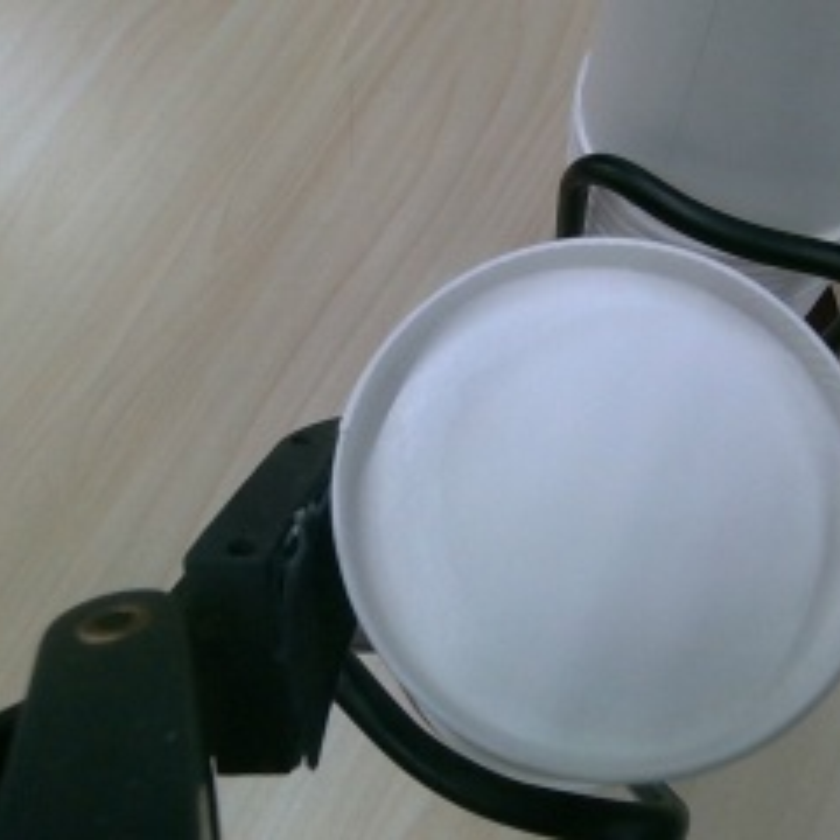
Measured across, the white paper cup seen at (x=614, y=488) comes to 5.5 centimetres.
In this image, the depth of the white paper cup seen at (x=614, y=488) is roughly 7.9 centimetres.
